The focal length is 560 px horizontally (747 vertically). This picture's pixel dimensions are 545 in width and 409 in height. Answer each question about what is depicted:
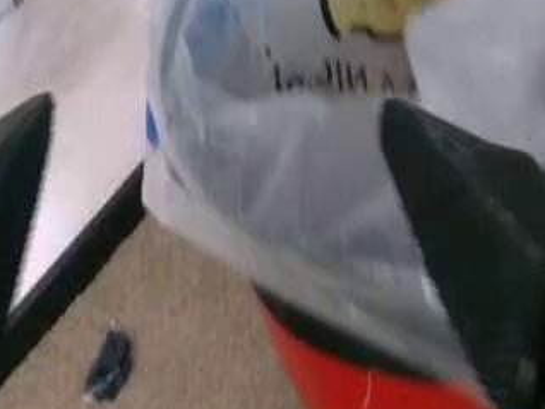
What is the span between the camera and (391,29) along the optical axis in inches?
13.61

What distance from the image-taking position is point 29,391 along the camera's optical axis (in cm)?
57.8

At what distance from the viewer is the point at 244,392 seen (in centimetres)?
54.2

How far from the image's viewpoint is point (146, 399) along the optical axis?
1.817 feet

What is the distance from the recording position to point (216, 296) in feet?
1.941

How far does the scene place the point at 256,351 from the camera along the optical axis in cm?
55.7

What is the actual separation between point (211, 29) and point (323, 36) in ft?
0.242

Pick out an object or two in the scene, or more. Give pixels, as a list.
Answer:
- trash bin (395, 408)

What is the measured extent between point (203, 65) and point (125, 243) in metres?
0.380

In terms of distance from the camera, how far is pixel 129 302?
1.989 feet

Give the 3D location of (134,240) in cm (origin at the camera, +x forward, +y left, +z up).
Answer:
(64.1, 16.1, -3.2)

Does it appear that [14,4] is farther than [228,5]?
Yes

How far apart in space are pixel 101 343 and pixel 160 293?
0.243ft

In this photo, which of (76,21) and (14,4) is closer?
(14,4)

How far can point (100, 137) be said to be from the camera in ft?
1.876

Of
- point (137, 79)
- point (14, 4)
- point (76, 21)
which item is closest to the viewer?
point (14, 4)

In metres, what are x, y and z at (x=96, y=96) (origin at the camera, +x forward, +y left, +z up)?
(0.550, 0.180, 0.083)

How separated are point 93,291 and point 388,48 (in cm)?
41.0
